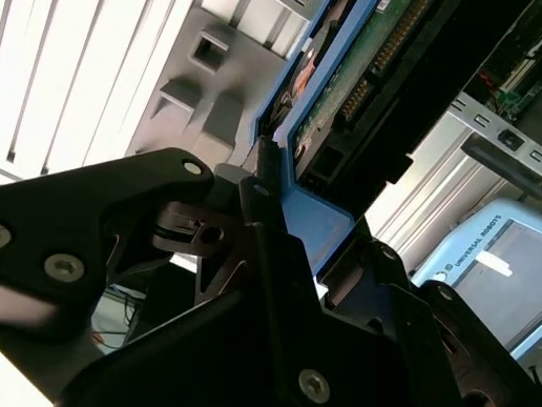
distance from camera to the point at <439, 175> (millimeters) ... 491
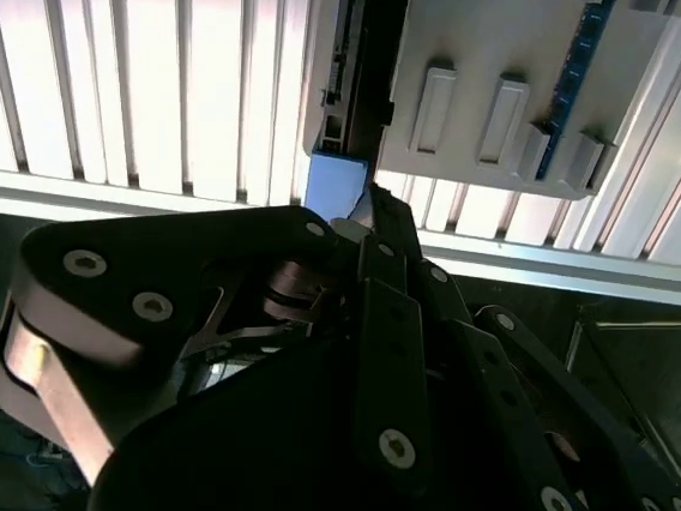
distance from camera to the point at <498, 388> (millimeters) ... 84
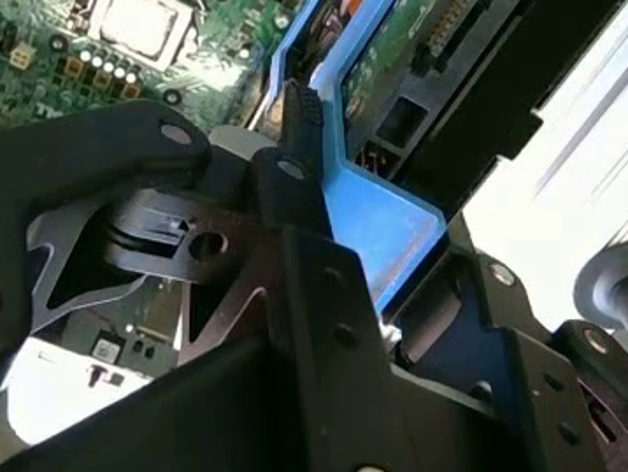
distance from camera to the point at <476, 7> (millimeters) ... 123
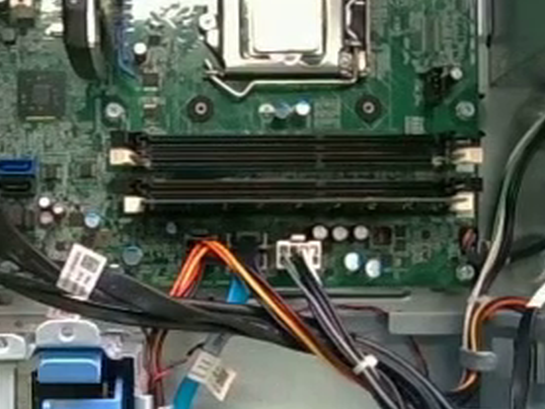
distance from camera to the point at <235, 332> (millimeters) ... 300
